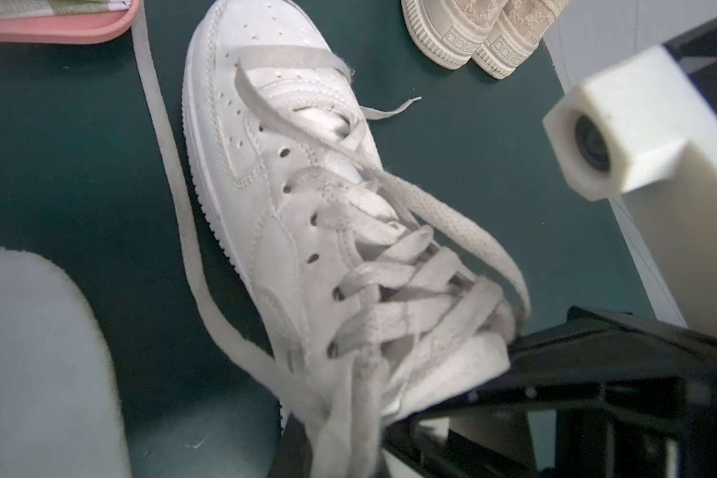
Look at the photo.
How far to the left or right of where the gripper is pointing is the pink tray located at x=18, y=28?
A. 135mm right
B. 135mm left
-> B
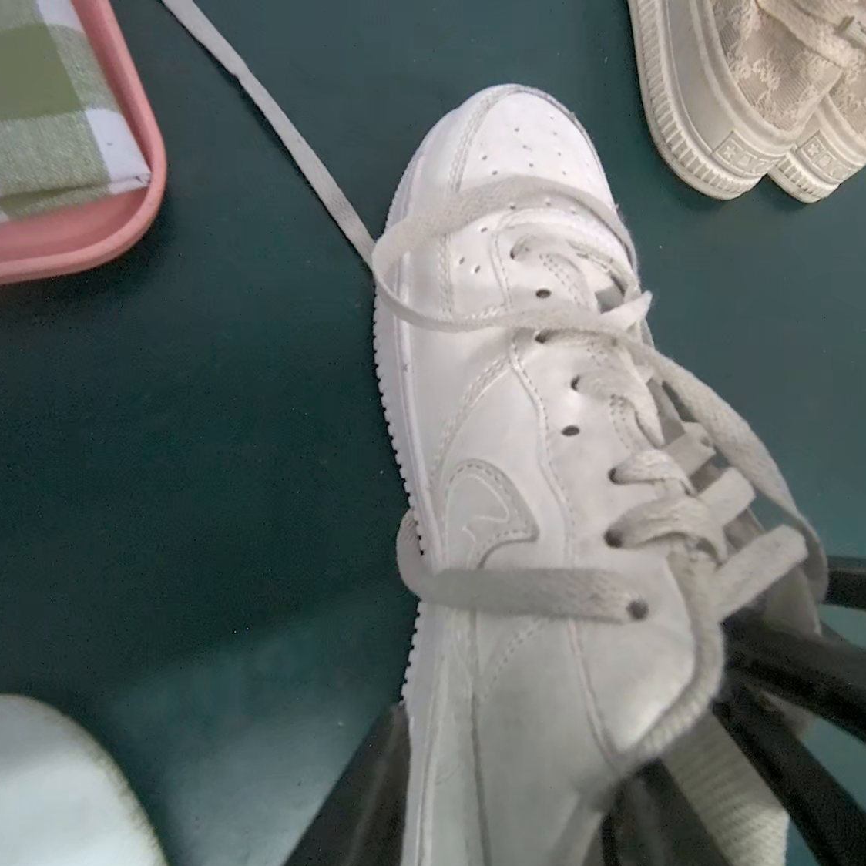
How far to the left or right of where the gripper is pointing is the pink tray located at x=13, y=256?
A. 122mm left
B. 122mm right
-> A
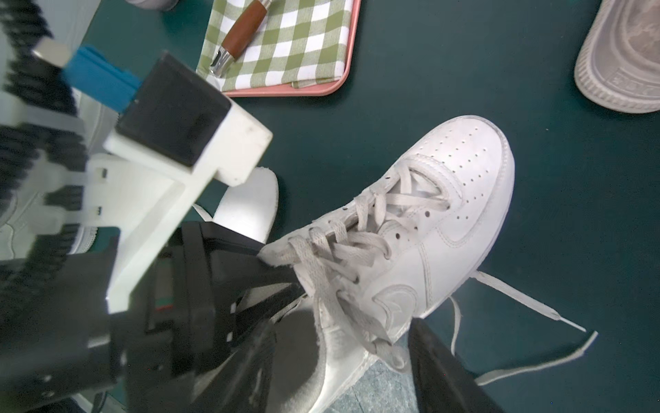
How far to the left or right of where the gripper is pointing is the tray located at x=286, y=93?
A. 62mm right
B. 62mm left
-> B
